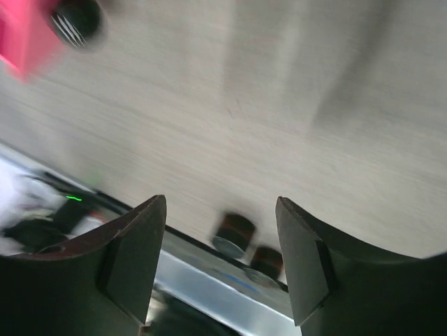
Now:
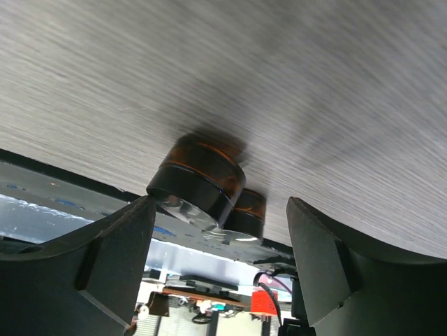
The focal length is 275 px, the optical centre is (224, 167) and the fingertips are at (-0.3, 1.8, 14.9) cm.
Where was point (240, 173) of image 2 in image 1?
[255, 229]
